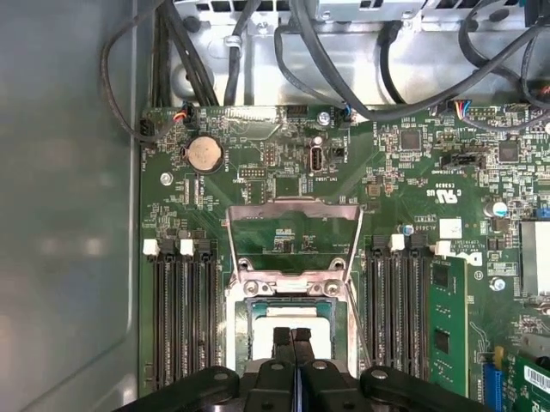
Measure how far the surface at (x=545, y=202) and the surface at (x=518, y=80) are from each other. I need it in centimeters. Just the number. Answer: 7.4
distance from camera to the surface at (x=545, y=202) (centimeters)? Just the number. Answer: 19.9
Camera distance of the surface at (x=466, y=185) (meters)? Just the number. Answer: 0.201
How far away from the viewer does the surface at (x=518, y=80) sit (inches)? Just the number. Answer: 7.8
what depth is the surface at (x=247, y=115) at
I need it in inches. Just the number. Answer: 8.1
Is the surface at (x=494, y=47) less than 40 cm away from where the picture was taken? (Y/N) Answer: Y
